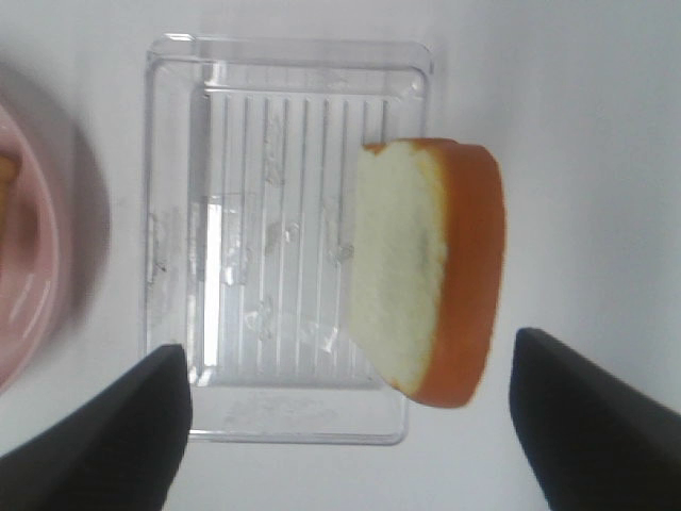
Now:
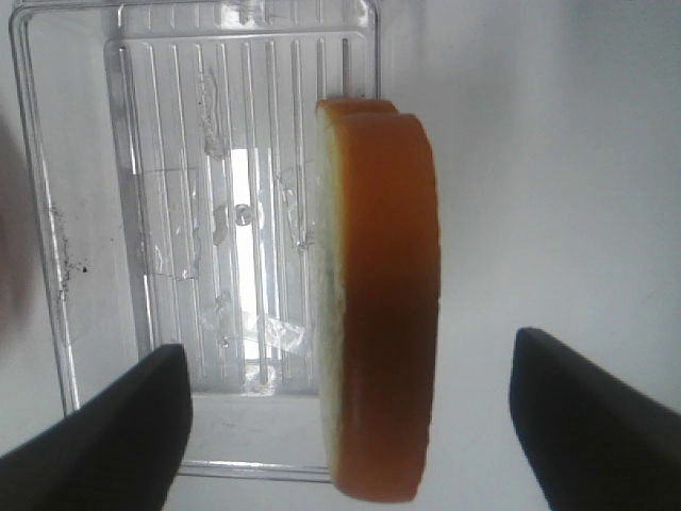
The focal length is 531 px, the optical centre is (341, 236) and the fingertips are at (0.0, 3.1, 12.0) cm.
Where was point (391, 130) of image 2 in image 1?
[472, 154]
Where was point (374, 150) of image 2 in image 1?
[464, 166]
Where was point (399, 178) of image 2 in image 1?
[482, 183]
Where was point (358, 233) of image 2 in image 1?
[457, 216]
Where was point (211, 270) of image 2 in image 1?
[258, 278]
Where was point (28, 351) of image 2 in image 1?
[78, 350]
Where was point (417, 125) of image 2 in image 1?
[483, 149]
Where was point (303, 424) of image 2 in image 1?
[332, 407]
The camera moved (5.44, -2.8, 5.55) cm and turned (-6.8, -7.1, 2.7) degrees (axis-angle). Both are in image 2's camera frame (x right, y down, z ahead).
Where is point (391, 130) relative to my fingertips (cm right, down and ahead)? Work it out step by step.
In image 1: (472, 154)
Lens distortion: small
Without the rotation = (472, 154) rotated by (6.8, 7.1, -2.7) degrees = (543, 75)
Parallax in x = 543 - 391 = 152 px
Pixels from centre = 543 - 341 = 202 px
Depth = (focal length * move right - pixels from centre * move ahead) / parallax = (531 * 5.44 - 202 * 5.55) / 152 = (2888.64 - 1121.1) / 152 = 1767.54 / 152 = 11.6 cm
Right of the camera = (x - centre x) * depth / focal length = (391 - 341) * 11.6 / 531 = 1.1 cm
Down from the camera = (y - centre y) * depth / focal length = (130 - 236) * 11.6 / 531 = -2.3 cm
From the fingertips = (right, down, depth) - fingertips = (1.1, -2.3, 11.6) - (0.0, 3.1, 12.0) = (1.1, -5.4, -0.4) cm
Between the fingers? no
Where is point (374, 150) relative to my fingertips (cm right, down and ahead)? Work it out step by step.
In image 1: (464, 166)
Lens distortion: small
Without the rotation = (464, 166) rotated by (6.8, 7.1, -2.7) degrees = (535, 89)
Parallax in x = 535 - 374 = 161 px
Pixels from centre = 535 - 341 = 194 px
Depth = (focal length * move right - pixels from centre * move ahead) / parallax = (531 * 5.44 - 194 * 5.55) / 161 = (2888.64 - 1076.7) / 161 = 1811.94 / 161 = 11.3 cm
Right of the camera = (x - centre x) * depth / focal length = (374 - 341) * 11.3 / 531 = 0.7 cm
Down from the camera = (y - centre y) * depth / focal length = (150 - 236) * 11.3 / 531 = -1.8 cm
From the fingertips = (right, down, depth) - fingertips = (0.7, -1.8, 11.3) - (0.0, 3.1, 12.0) = (0.7, -4.9, -0.7) cm
Between the fingers? no
